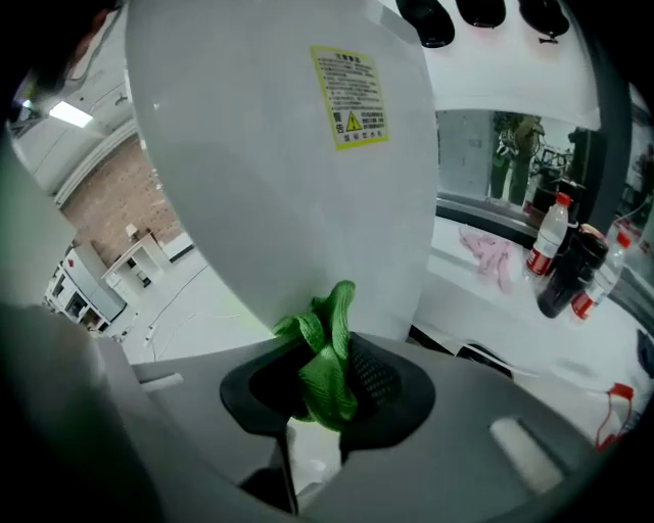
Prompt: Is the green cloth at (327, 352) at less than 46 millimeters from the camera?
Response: no

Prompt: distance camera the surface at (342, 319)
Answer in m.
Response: That's 0.096 meters.

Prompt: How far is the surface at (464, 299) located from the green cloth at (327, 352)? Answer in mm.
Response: Somewhere around 342 millimeters.

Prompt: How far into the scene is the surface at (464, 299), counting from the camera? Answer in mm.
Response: 262 millimeters from the camera.

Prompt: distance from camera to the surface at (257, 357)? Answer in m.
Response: Looks like 0.066 meters.

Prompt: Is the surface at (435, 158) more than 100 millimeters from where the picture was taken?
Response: yes

